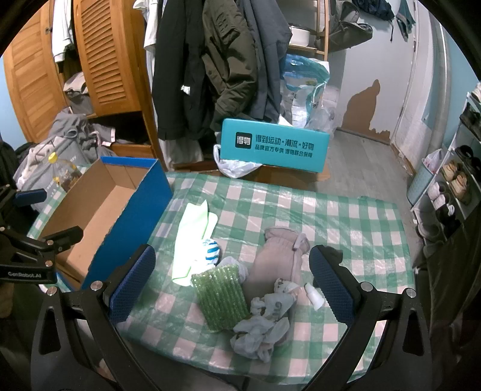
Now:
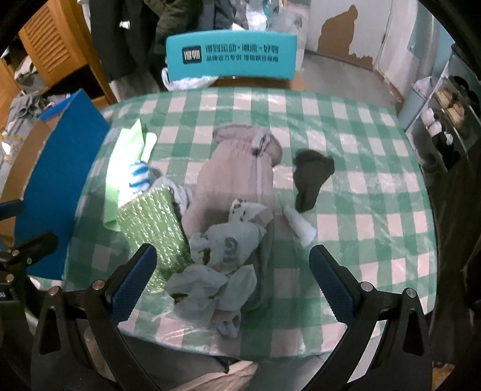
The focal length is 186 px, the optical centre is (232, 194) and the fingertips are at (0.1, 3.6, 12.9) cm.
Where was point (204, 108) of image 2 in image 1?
[256, 201]
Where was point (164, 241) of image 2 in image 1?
[231, 299]
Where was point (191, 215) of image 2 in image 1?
[248, 285]
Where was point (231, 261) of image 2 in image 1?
[276, 315]
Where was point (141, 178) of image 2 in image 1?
[214, 254]
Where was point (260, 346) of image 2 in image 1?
[282, 369]
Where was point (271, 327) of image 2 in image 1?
[290, 357]
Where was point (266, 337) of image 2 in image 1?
[286, 363]
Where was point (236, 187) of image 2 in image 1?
[279, 270]
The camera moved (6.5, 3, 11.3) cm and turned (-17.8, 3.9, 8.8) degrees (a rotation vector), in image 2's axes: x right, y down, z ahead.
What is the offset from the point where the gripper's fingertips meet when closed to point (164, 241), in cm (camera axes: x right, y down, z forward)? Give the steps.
In image 1: (231, 299)
Lens distortion: too large to triangulate
Depth ≈ 17.1 cm
Right of the camera ≈ -6.7 cm
Down from the camera ≈ 4.6 cm
Offset = (right, down, depth) - fingertips = (-6.7, 4.6, 17.1) - (0.1, 3.6, 12.9) = (-6.8, 1.0, 4.2) cm
Would the fingertips close on that exact spot? no
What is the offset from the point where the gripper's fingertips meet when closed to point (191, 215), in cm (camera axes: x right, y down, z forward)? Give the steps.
In image 1: (248, 285)
Lens distortion: too large to triangulate
Depth ≈ 19.1 cm
Right of the camera ≈ -4.4 cm
Down from the camera ≈ 2.2 cm
Offset = (right, down, depth) - fingertips = (-4.4, 2.2, 19.1) - (0.1, 3.6, 12.9) = (-4.5, -1.4, 6.2) cm
Would the fingertips close on that exact spot? no
